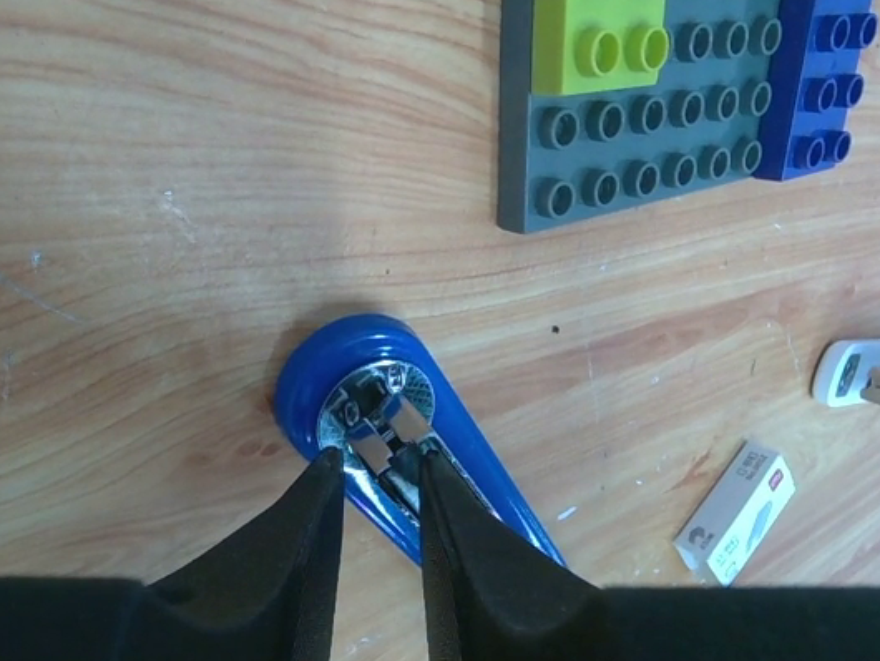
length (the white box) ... 6.0cm
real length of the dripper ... not visible
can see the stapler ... yes
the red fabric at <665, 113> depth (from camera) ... not in view
